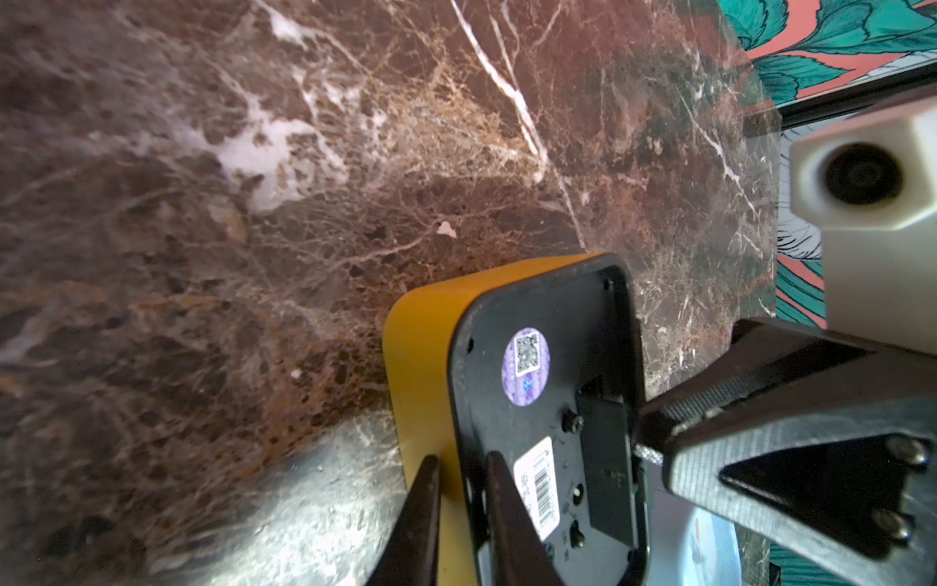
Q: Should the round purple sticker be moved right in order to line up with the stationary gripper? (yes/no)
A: no
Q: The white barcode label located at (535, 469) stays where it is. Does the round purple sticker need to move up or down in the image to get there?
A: down
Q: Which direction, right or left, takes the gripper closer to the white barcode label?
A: right
